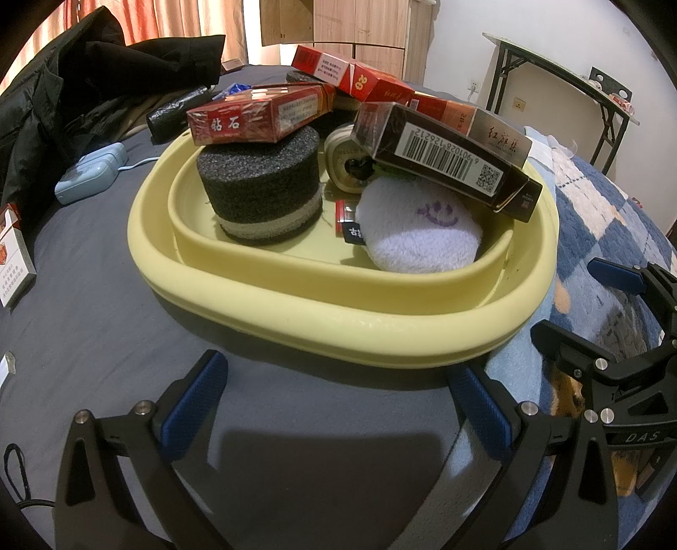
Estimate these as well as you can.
Give an estimate of the distance between pixel (x=314, y=466) and pixel (x=267, y=372). Measure in inches. A rough figure will do. -> 2
How far from the camera would you say pixel (x=267, y=372) is (inches)? A rough figure will do. -> 4
Who's closer to the camera, pixel (x=406, y=202) or pixel (x=314, y=466)? -> pixel (x=314, y=466)
Measure how far pixel (x=406, y=202) and pixel (x=262, y=393) are from each other. Measure in inches. A rough figure will do. -> 4
What is the distance between the camera and pixel (x=274, y=193) (inches)? A rough figure will do. -> 5
